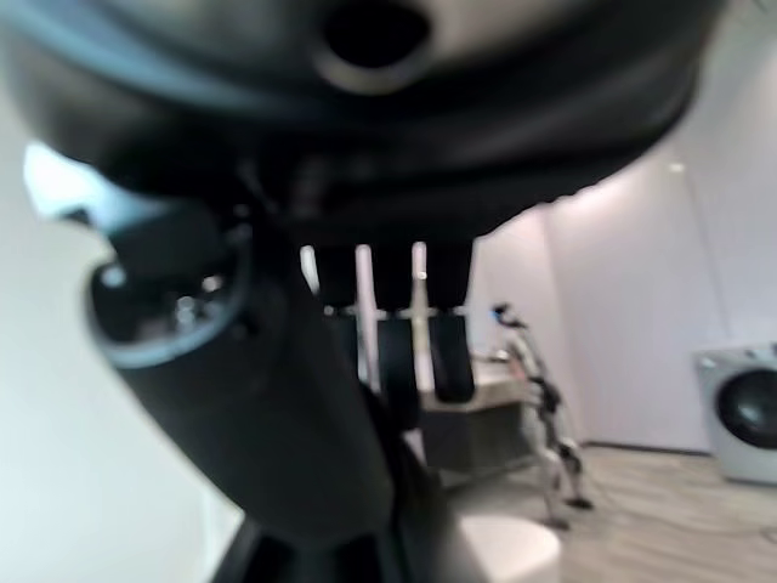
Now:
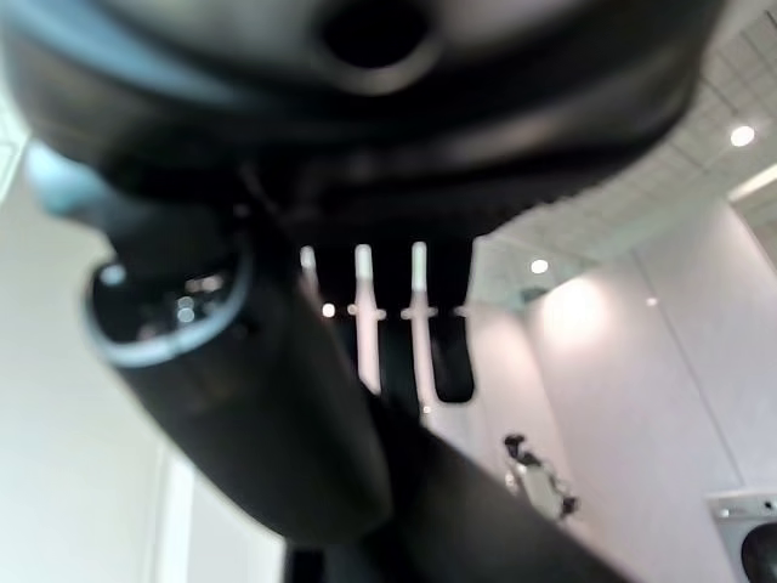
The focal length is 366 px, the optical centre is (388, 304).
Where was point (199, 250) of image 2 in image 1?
on the gripper
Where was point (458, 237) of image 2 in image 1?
on the gripper
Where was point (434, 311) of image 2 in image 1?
moved
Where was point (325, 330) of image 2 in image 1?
on the gripper
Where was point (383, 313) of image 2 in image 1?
moved
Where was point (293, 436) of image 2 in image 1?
on the gripper
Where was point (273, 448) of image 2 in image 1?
on the gripper
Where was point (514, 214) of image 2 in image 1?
on the gripper
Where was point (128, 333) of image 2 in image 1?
on the gripper
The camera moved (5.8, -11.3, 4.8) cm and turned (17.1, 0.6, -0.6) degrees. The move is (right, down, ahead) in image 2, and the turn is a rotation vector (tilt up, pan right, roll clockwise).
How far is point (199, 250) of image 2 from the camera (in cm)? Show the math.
Match in image 1: it moves with the camera, so can't triangulate
Depth by eye: about 6.5 cm
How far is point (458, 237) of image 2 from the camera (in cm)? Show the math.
Match in image 1: it moves with the camera, so can't triangulate
Depth by eye: about 8.5 cm
